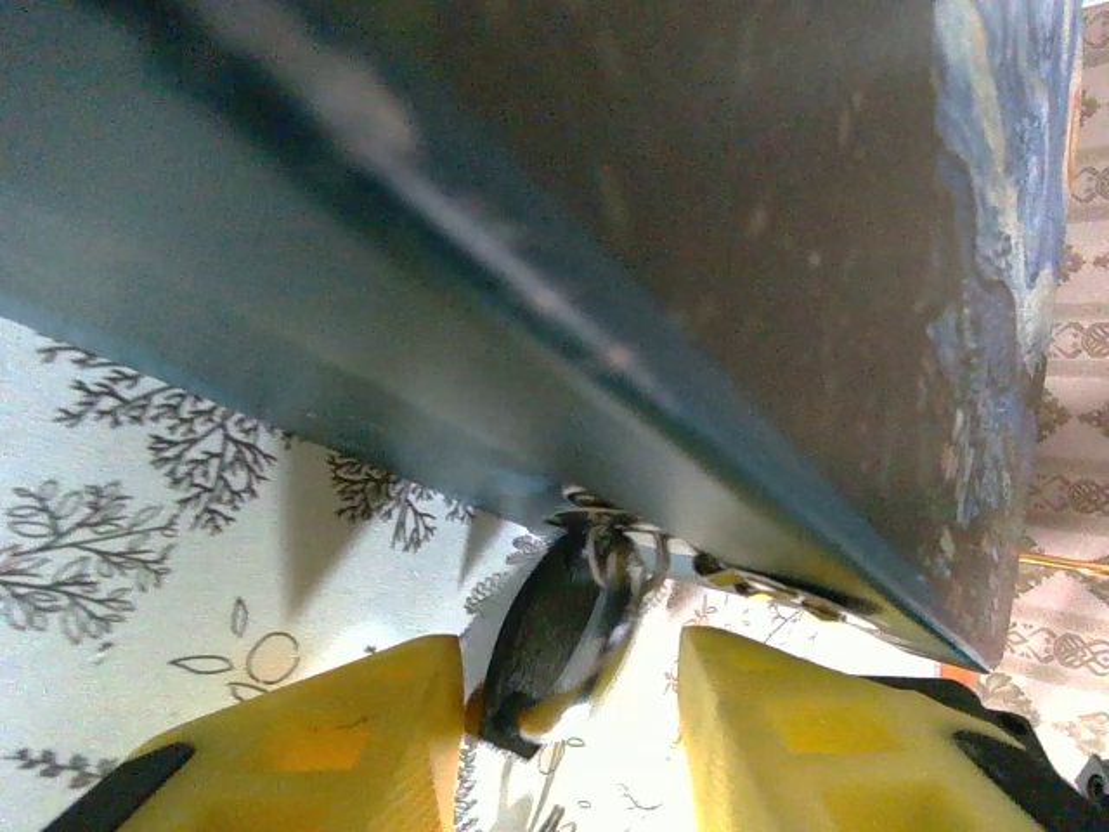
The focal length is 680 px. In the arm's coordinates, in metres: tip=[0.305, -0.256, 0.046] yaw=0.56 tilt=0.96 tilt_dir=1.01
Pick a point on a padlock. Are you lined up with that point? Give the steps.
Padlock: at (541, 638)
Spot straight below the gripper: (573, 664)
Gap right in the picture ≈ -0.004 m
Gap up in the picture ≈ 0.005 m
Picture right, in the arm's axes = (cos(yaw), sin(yaw)) = (cos(0.56), sin(0.56)) = (0.847, 0.531)
Picture up, in the arm's axes = (-sin(yaw), cos(yaw)) = (-0.531, 0.847)
Move = gap right · picture right + gap up · picture up = -0.004 · (0.847, 0.531) + 0.005 · (-0.531, 0.847) = (-0.006, 0.002) m
Target = tip + move = (0.305, -0.256) + (-0.006, 0.002) = (0.299, -0.254) m
Length of the move = √((-0.006)² + 0.002²) = 0.006 m
Lined up (within 0.02 m)? 0.006 < 0.02, so yes
